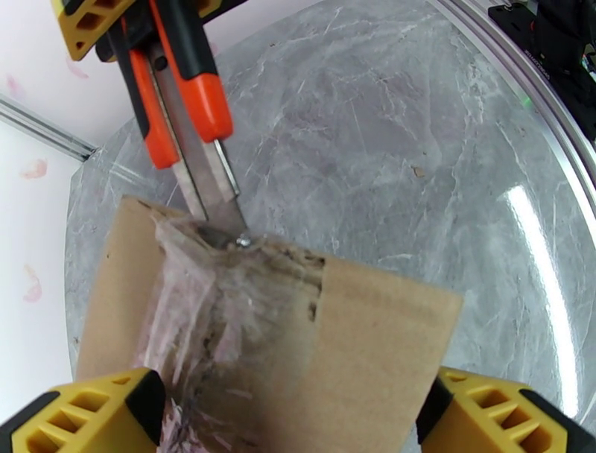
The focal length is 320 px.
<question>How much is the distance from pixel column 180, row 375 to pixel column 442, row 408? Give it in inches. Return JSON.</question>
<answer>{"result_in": 3}</answer>
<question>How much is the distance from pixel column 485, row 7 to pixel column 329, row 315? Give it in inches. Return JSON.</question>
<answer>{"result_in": 16}</answer>
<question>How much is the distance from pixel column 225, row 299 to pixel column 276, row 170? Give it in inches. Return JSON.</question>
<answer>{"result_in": 9}</answer>
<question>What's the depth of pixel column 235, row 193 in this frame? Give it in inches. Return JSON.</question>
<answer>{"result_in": 3}</answer>
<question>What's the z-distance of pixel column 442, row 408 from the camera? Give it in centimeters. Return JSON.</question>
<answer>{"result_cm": 7}</answer>
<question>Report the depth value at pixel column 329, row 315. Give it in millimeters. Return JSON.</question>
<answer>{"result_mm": 75}</answer>
